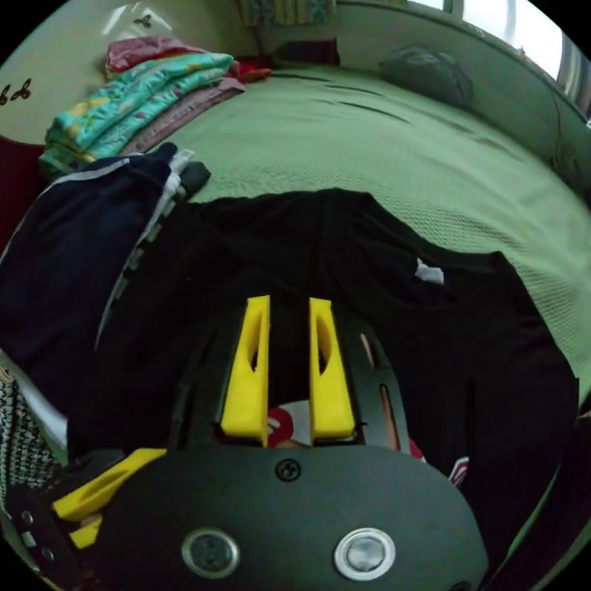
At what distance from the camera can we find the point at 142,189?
0.581 feet

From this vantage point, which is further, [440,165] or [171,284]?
[440,165]

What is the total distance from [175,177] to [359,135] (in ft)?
1.036

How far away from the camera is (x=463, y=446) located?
0.114 metres

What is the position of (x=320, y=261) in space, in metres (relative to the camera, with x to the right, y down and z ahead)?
(0.022, -0.030, 0.188)

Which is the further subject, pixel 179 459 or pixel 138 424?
pixel 138 424

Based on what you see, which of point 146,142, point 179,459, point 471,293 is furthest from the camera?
point 146,142

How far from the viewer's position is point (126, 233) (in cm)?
17.1

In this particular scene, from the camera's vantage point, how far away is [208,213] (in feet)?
0.690

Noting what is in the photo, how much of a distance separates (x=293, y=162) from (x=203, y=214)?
155mm

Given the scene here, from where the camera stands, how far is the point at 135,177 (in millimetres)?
175

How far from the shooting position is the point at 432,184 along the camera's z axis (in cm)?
25.2

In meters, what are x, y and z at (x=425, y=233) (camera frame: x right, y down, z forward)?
(0.145, -0.071, 0.209)

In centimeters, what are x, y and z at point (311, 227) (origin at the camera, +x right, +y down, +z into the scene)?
(1.5, -6.5, 19.7)

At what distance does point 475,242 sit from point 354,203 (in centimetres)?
16.3

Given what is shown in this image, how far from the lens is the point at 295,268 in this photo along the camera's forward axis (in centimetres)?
18.9

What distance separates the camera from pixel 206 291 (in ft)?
0.595

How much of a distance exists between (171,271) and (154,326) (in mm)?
54

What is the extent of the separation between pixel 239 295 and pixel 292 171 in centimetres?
19.3

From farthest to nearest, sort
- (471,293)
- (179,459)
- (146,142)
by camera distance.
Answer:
(146,142), (471,293), (179,459)

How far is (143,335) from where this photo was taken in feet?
0.523

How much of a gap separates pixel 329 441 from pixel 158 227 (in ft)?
0.847

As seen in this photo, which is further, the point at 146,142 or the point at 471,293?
the point at 146,142
